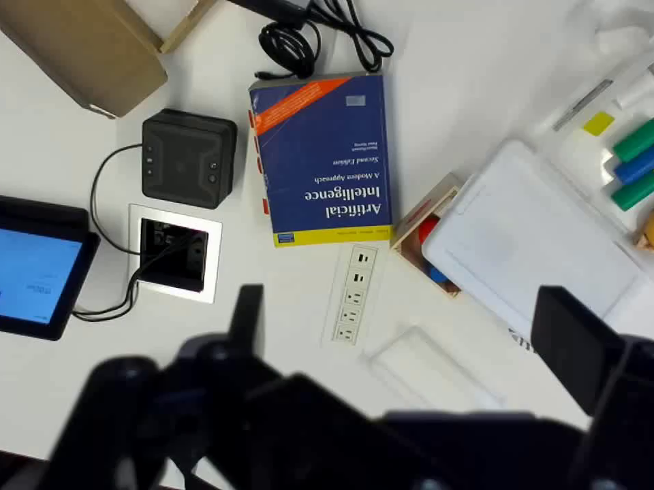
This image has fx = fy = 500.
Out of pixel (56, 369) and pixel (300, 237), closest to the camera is pixel (300, 237).
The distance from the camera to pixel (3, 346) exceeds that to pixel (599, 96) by 0.34m.
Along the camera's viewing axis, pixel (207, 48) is 0.71m out.
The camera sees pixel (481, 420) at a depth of 0.09m.
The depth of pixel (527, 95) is 0.70m.
